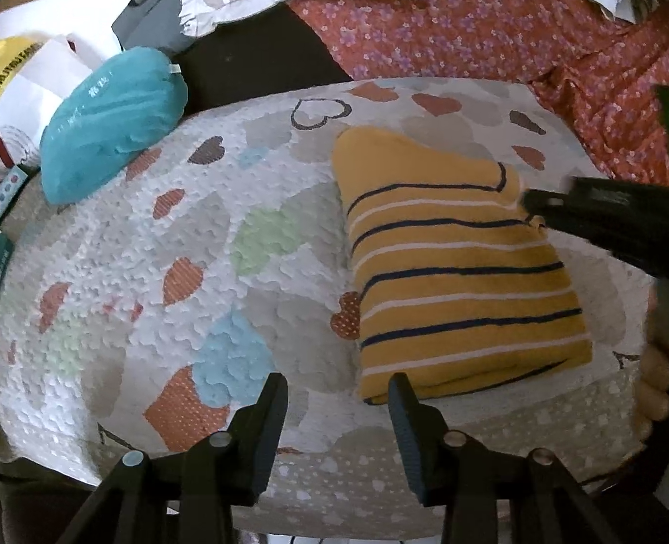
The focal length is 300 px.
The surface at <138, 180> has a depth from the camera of forty-five centimetres.
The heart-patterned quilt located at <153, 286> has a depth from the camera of thirty-one centimetres.
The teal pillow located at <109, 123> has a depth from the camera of forty-one centimetres.
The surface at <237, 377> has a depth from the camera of twenty-four centimetres.
